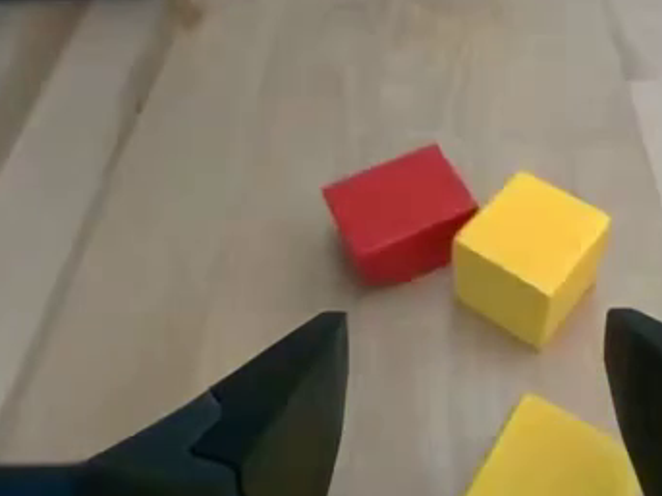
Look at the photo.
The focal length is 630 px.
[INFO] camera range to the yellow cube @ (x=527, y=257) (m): 0.15
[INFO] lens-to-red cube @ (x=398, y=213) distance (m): 0.18
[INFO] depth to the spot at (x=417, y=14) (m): 0.27
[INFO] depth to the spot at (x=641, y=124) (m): 0.21
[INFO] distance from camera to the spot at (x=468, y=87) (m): 0.23
